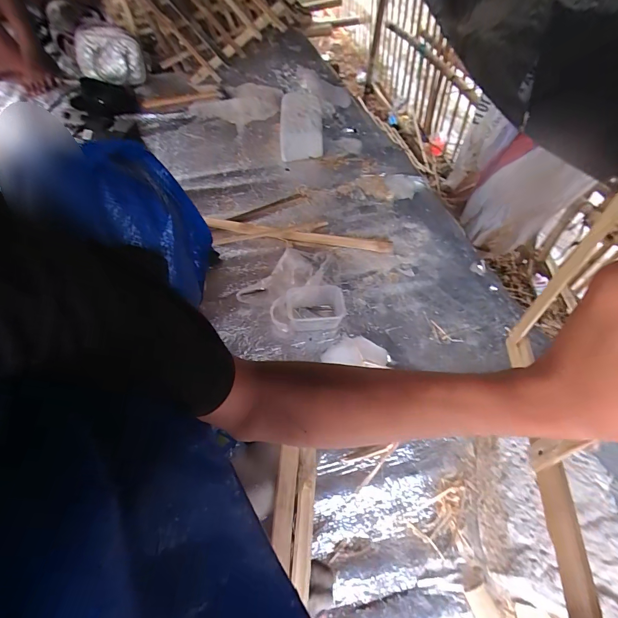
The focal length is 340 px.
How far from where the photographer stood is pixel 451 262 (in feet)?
2.406

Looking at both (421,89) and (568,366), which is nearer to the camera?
(568,366)

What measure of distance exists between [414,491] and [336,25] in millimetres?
2733

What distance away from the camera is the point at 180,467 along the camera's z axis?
0.213 metres

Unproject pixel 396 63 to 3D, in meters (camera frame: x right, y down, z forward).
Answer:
(0.523, -1.465, 2.057)

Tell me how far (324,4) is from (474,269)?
212.1 cm

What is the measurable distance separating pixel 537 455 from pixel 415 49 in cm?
211.0

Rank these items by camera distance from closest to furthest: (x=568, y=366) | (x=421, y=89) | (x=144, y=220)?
(x=568, y=366), (x=144, y=220), (x=421, y=89)

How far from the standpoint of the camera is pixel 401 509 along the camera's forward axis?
0.484 meters

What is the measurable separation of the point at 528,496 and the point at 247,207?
2.493 feet

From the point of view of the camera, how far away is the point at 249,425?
1.030ft

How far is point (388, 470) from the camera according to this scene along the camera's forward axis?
0.505 metres

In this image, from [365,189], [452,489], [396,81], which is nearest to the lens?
[452,489]

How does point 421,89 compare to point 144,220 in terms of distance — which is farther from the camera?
point 421,89

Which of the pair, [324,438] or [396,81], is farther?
[396,81]

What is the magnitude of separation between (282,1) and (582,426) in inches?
62.34

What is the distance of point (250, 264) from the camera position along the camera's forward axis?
745 mm

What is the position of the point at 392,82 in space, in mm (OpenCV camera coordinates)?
(538, -1462, 2222)

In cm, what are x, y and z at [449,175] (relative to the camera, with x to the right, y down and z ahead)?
(62.6, -59.4, 153.8)

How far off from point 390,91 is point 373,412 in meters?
2.594

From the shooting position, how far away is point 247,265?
74.4cm

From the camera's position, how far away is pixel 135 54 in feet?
3.543

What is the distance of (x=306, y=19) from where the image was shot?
1.906 meters
